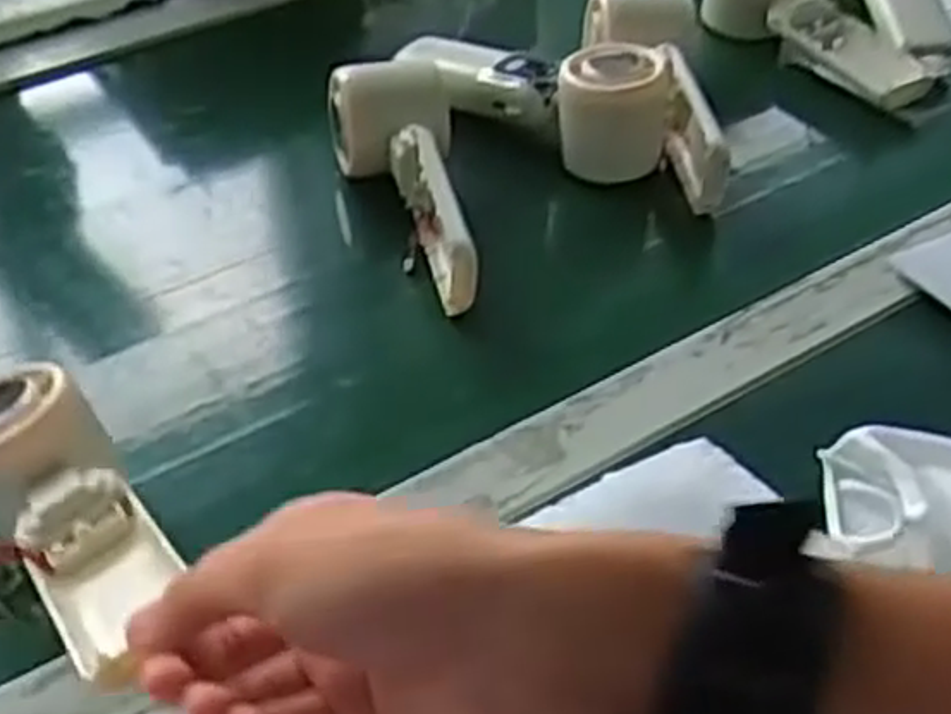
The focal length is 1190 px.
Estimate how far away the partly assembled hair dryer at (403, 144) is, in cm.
59.6
